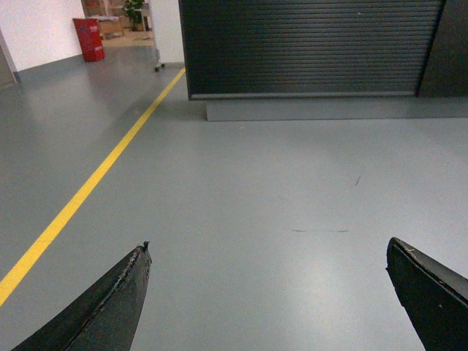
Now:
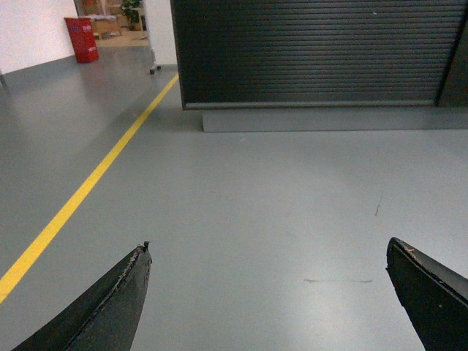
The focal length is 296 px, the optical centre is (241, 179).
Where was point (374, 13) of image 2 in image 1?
[359, 13]
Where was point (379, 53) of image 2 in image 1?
[365, 49]
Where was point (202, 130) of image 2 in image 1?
[205, 119]
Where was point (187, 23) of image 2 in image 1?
[194, 22]
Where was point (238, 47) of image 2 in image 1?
[239, 43]
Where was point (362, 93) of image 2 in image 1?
[350, 84]
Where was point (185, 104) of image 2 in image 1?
[191, 95]
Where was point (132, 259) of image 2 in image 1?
on the gripper
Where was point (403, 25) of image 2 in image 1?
[385, 24]
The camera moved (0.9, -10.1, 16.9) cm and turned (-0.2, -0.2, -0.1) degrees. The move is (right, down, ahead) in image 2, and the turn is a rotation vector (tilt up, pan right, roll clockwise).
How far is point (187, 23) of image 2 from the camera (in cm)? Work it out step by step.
In image 1: (194, 22)
Lens distortion: small
Without the rotation = (194, 22) rotated by (0.2, 0.2, 0.1) degrees = (195, 21)
Parallax in x = 195 - 187 = 8 px, too small to triangulate
Depth by eye ~ 133.2 cm
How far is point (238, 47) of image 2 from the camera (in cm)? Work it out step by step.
In image 1: (239, 43)
Lens distortion: small
Without the rotation = (239, 43) rotated by (0.2, 0.2, 0.1) degrees = (240, 42)
Parallax in y = 42 - 47 = -5 px, too small to triangulate
Depth by eye ~ 137.7 cm
